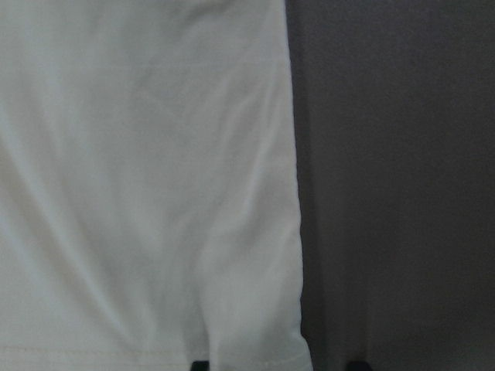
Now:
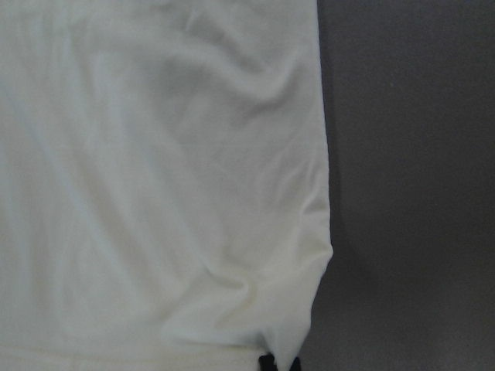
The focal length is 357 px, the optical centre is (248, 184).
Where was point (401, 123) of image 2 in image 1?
[387, 35]
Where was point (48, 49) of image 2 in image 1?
out of view
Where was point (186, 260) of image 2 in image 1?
[106, 220]
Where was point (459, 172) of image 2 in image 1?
[459, 102]
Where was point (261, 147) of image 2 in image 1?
[204, 68]
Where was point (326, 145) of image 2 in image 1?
[290, 66]
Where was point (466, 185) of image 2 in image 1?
[467, 118]
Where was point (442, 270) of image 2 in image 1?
[433, 229]
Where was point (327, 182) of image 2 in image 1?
[290, 116]
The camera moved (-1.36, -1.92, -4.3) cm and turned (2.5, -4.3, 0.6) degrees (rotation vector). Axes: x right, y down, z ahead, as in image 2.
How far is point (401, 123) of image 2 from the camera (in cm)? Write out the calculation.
Same point in image 1: (387, 35)
Lens distortion: small
Without the rotation = (387, 35) rotated by (-2.5, 4.3, -0.6) degrees = (415, 47)
Disparity in y = 47 - 123 = -76 px
Pixels from centre = 47 - 184 = -137 px
Depth = (focal length × move down - pixels from centre × move ahead) / disparity = (357 × (-1.92) - (-137) × (-4.3)) / (-76) = (-685.44 - 589.1) / (-76) = -1274.54 / (-76) = 16.8 cm
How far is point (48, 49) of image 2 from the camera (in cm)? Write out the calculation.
Same point in image 1: out of view, so can't triangulate
Depth by eye ≈ 19.8 cm
